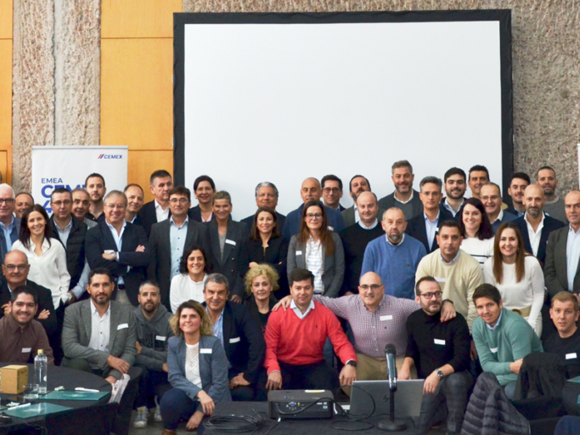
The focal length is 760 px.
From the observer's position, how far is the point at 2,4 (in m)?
8.00

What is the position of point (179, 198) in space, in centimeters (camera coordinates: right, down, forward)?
(-85, -15, 581)

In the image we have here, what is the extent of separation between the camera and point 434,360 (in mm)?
4871

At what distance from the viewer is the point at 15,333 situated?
481cm

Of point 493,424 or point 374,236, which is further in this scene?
point 374,236

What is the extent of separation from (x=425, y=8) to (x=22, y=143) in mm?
4419

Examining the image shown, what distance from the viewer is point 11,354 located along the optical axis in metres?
4.77

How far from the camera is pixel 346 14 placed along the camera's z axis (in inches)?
301

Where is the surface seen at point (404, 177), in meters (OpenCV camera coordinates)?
(0.94, -0.33, 6.23)

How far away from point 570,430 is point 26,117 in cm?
671

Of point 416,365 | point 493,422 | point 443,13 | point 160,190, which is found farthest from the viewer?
point 443,13

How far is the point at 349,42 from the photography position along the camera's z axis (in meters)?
7.63

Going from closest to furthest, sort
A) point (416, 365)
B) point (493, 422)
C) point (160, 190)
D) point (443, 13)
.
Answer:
point (493, 422)
point (416, 365)
point (160, 190)
point (443, 13)

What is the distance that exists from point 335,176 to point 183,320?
2633 millimetres

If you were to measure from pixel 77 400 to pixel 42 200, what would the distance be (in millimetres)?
4038

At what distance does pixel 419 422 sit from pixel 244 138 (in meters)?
4.04

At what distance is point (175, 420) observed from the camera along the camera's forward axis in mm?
4747

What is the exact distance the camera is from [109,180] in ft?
24.0

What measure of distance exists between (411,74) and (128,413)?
4.50 meters

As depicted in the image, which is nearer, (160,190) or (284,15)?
(160,190)

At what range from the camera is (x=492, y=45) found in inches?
299

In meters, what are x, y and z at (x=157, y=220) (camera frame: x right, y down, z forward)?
(-1.12, 0.03, 6.40)
